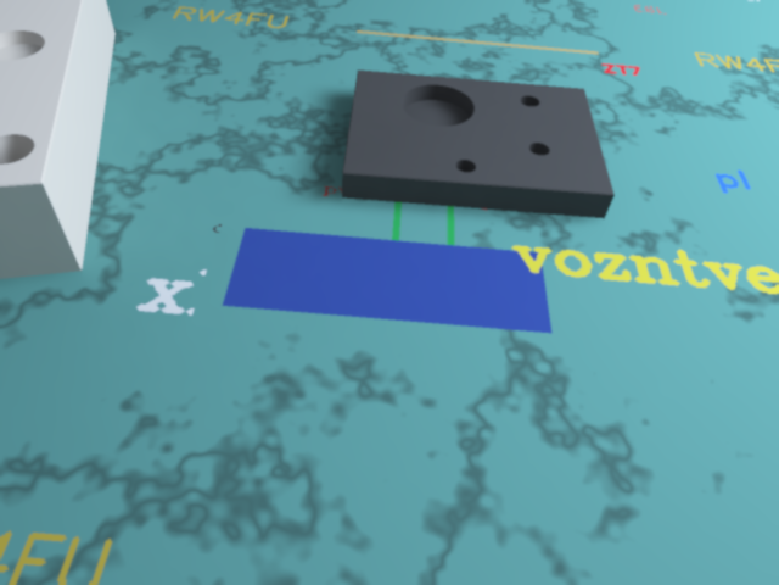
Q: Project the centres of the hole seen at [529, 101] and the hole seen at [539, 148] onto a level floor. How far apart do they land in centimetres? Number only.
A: 4.2
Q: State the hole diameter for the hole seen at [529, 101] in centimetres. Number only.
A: 1.1
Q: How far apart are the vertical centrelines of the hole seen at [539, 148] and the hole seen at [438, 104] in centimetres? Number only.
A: 5.8
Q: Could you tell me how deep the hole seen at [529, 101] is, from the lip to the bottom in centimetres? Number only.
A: 0.5
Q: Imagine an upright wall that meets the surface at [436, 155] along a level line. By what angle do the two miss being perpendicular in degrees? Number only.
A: 0
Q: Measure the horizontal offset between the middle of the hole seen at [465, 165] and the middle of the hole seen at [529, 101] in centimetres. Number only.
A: 7.0
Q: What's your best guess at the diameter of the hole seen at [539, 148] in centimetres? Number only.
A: 1.0
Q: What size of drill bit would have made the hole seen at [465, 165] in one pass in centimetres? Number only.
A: 1.0
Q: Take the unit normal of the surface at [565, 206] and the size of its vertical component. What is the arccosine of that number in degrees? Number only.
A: 90
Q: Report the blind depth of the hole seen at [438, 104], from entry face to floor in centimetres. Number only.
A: 0.9
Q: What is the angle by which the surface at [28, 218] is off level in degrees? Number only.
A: 90
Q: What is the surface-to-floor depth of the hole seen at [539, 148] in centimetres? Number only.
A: 0.6
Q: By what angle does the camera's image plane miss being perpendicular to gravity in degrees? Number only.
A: 41
